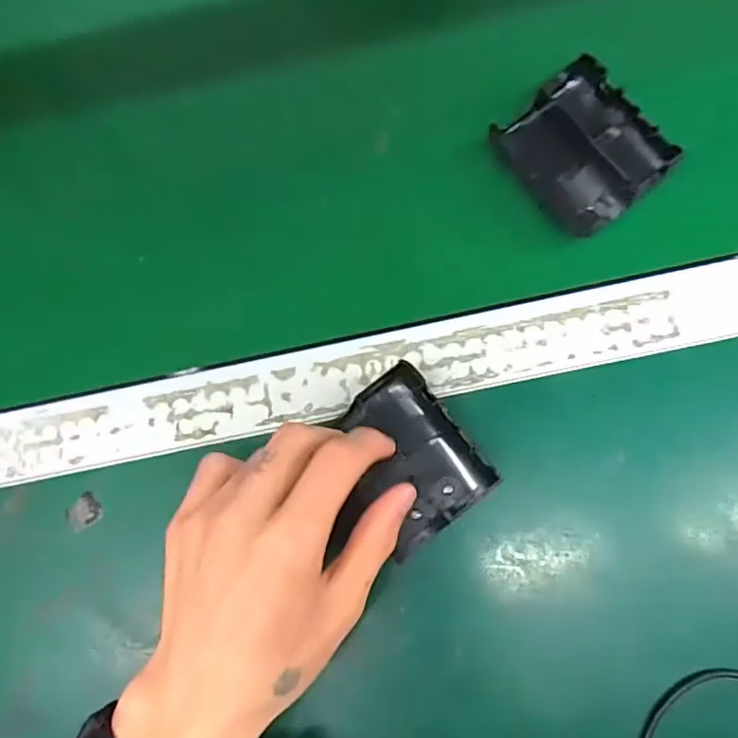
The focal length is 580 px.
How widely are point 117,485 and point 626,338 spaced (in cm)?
28.8

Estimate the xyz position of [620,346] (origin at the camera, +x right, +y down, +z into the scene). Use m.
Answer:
(0.134, -0.009, 0.314)

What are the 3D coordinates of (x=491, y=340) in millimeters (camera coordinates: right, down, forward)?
(66, -12, 322)

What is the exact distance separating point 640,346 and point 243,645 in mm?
248

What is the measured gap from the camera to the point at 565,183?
334mm

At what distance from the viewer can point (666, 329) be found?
1.030ft

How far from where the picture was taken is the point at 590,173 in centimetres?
32.9

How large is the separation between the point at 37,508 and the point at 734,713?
386 millimetres

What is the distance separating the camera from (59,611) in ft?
1.011

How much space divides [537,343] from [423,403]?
76 mm

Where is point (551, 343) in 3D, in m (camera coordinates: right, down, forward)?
(0.098, -0.010, 0.318)

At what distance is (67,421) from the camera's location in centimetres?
33.0

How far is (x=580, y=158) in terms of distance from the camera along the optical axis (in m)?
0.330

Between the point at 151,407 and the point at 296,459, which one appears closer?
the point at 296,459

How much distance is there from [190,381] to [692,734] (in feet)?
1.082

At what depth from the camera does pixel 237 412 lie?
32.2cm

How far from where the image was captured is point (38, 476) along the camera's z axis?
1.059ft

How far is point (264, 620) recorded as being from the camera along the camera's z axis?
21.2 centimetres

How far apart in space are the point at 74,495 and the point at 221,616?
0.145m
